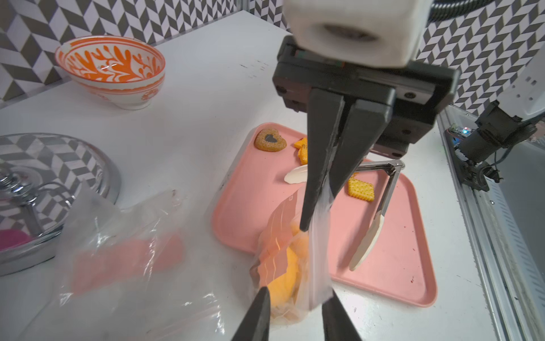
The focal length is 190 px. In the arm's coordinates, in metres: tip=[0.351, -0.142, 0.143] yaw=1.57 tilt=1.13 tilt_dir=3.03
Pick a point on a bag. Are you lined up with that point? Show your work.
Bag: at (133, 289)
Going straight down, the gripper lands at: (258, 312)
Offset right in the image ≈ -0.123 m
Offset up in the image ≈ 0.016 m
Image right, in the arm's axes = (cos(yaw), sin(yaw)) = (cos(1.57), sin(1.57)) = (0.001, 1.000)
Image up, in the arm's axes = (-sin(yaw), cos(yaw)) = (-1.000, 0.001)
Move = offset right · image right + offset up · image up = -0.123 · (0.001, 1.000) + 0.016 · (-1.000, 0.001) = (-0.016, -0.123) m
New position = tip + move = (0.351, -0.142) + (-0.016, -0.123) = (0.335, -0.265) m
Length of the move = √((-0.016)² + (-0.123)²) = 0.124 m
Lined up (within 0.02 m)? 0.124 ≥ 0.02, so no
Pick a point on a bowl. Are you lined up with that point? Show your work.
Bowl: at (116, 65)
Going straight down, the gripper lands at: (258, 312)
Offset right in the image ≈ -0.251 m
Offset up in the image ≈ 0.297 m
Image right, in the arm's axes = (cos(yaw), sin(yaw)) = (cos(1.57), sin(1.57)) = (0.001, 1.000)
Image up, in the arm's axes = (-sin(yaw), cos(yaw)) = (-1.000, 0.001)
Move = offset right · image right + offset up · image up = -0.251 · (0.001, 1.000) + 0.297 · (-1.000, 0.001) = (-0.297, -0.251) m
New position = tip + move = (0.351, -0.142) + (-0.297, -0.251) = (0.054, -0.393) m
Length of the move = √((-0.297)² + (-0.251)²) = 0.389 m
Lined up (within 0.02 m)? 0.389 ≥ 0.02, so no
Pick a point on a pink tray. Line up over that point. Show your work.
Pink tray: at (394, 272)
Going straight down, the gripper lands at: (258, 312)
Offset right in the image ≈ 0.180 m
Offset up in the image ≈ 0.045 m
Image right, in the arm's axes = (cos(yaw), sin(yaw)) = (cos(1.57), sin(1.57)) = (0.001, 1.000)
Image up, in the arm's axes = (-sin(yaw), cos(yaw)) = (-1.000, 0.001)
Move = offset right · image right + offset up · image up = 0.180 · (0.001, 1.000) + 0.045 · (-1.000, 0.001) = (-0.045, 0.180) m
New position = tip + move = (0.351, -0.142) + (-0.045, 0.180) = (0.306, 0.038) m
Length of the move = √((-0.045)² + 0.180²) = 0.186 m
Lined up to begin with (within 0.02 m)? 0.186 ≥ 0.02, so no
